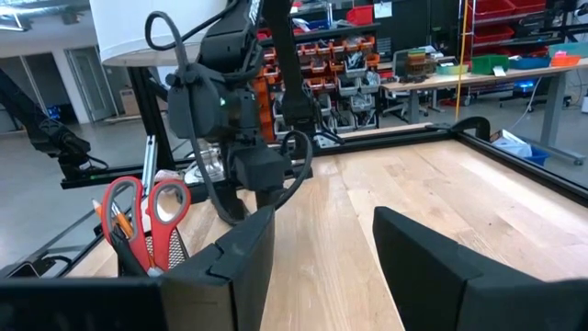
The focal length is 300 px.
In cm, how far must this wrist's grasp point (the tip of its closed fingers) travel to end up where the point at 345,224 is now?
34.0

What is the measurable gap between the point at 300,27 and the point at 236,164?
6.695 ft

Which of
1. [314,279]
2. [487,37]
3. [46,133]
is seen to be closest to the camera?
[314,279]

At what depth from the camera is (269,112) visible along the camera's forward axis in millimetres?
2447

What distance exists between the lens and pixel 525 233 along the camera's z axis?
1.196ft

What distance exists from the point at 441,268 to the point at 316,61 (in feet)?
7.318

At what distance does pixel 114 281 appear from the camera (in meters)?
0.035

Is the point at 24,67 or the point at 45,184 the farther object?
the point at 24,67

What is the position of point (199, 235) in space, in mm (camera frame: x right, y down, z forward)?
(-148, 106, 459)

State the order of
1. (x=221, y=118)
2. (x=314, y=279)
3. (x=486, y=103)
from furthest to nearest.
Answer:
(x=486, y=103) > (x=314, y=279) > (x=221, y=118)

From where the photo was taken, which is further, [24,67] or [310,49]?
[24,67]

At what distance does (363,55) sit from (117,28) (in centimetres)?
193.2

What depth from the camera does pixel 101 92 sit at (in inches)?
203.58

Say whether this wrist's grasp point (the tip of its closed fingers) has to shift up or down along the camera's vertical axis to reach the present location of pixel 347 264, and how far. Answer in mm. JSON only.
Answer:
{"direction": "down", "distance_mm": 98}

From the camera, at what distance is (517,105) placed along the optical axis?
3683mm

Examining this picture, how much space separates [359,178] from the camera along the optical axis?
0.577 meters

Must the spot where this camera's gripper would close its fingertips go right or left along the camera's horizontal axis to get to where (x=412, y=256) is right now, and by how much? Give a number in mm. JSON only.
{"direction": "right", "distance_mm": 20}

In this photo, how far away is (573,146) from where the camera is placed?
8.269ft

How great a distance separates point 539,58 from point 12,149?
7257 mm

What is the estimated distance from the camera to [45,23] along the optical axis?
460.0 centimetres

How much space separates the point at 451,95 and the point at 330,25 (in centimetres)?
220.3

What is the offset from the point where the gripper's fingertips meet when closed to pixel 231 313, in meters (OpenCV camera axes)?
(-0.023, 0.011, -0.050)

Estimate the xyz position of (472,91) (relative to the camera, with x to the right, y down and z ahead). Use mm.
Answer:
(2279, -970, 3802)

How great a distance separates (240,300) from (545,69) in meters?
2.750

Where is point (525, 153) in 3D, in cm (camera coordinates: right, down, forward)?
(169.2, -10.2, 217.3)

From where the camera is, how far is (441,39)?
11.676ft

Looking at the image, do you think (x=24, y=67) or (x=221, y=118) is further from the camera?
(x=24, y=67)
